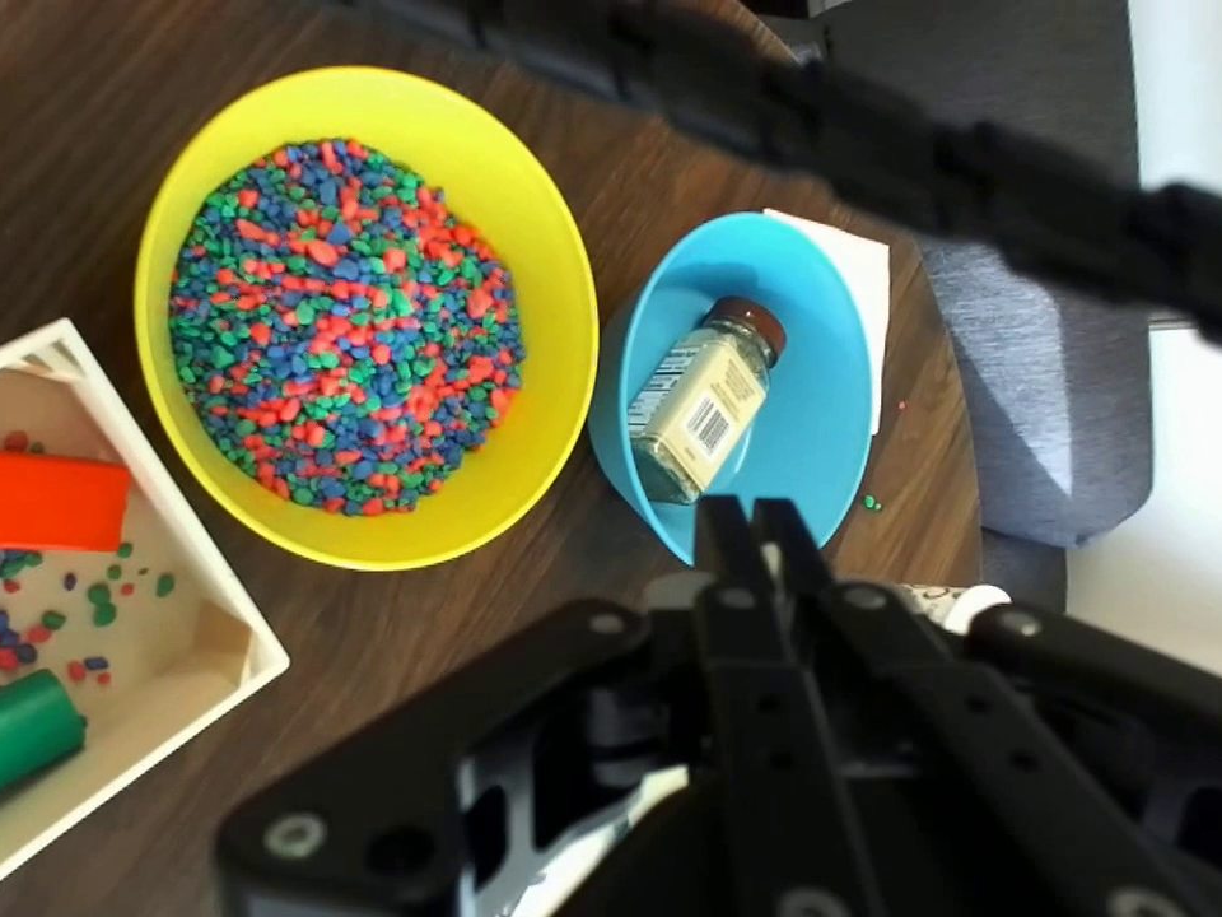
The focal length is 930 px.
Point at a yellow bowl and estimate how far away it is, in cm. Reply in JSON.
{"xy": [556, 306], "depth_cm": 38.8}
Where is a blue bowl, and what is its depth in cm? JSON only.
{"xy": [821, 420], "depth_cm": 50.4}
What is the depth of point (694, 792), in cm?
9.2
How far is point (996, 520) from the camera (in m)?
1.693
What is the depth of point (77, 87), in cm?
32.6
